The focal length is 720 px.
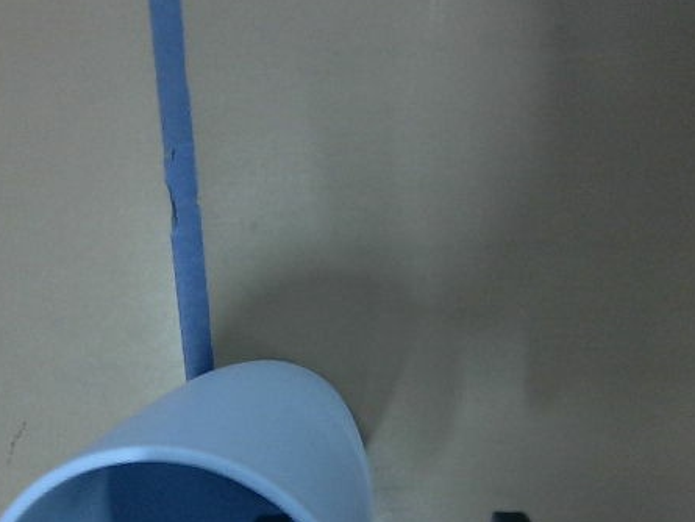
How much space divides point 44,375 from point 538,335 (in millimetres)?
170

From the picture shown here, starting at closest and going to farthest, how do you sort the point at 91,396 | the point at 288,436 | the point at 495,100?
the point at 288,436 < the point at 495,100 < the point at 91,396

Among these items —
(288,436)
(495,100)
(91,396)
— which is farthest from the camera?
(91,396)

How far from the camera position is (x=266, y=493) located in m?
0.127

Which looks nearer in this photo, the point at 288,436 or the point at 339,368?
the point at 288,436

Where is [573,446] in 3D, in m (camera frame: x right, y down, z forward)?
(0.074, 0.060, 0.234)

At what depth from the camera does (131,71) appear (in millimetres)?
234

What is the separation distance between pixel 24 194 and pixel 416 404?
0.490 ft

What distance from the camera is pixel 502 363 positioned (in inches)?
9.18

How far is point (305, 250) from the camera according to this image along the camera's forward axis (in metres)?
0.235

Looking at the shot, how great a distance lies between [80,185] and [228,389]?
4.02 inches

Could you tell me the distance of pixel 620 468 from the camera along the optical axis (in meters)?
0.234

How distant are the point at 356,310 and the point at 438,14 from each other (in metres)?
0.095

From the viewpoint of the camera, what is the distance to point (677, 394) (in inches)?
9.00

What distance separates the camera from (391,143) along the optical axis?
0.228 m

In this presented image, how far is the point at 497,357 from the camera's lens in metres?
0.233

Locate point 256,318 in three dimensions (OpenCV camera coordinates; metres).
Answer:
(-0.030, 0.019, 0.240)

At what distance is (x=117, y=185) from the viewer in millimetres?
239

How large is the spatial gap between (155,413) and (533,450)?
0.132 metres

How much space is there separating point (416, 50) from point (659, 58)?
0.234 ft

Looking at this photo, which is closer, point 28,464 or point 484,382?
point 484,382

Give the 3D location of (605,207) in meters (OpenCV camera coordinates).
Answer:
(0.079, -0.016, 0.223)

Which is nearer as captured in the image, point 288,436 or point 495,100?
point 288,436
